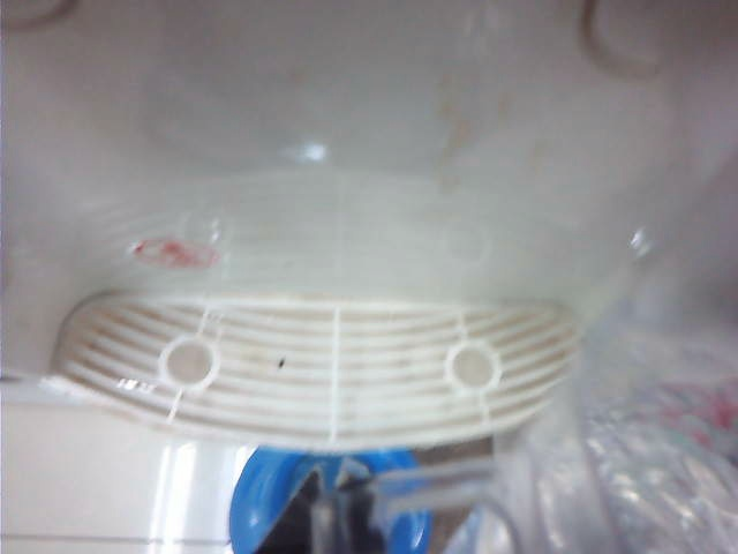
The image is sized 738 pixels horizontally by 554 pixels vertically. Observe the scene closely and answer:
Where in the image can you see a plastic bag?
(652, 463)

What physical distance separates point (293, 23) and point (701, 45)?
64 mm

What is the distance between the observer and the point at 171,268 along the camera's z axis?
19.2cm

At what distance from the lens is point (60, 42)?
0.08m

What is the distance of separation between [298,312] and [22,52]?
153 mm

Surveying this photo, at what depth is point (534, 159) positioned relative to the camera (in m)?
0.12

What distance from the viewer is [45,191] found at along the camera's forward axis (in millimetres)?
133

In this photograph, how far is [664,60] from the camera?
0.283ft

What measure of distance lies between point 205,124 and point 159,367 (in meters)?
0.14

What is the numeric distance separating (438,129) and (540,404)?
0.16 m

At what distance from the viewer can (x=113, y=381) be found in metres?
0.21

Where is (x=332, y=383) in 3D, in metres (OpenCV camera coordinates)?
(-0.020, 0.045, 0.221)

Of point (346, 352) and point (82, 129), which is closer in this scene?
point (82, 129)

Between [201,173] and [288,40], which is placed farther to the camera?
[201,173]

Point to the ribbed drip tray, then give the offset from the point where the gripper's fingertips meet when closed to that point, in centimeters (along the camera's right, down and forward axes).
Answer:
(336, 369), offset (-0.9, 0.1, 12.8)

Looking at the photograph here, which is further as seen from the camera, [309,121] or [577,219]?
[577,219]

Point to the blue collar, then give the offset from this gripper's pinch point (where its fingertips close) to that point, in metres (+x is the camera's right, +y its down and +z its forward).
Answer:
(260,508), offset (-0.112, 0.197, 0.442)

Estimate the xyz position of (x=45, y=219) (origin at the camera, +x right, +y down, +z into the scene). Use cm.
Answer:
(-9.5, -1.7, 15.0)

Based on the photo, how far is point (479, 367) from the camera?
0.744ft

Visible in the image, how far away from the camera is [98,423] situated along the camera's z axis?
673mm
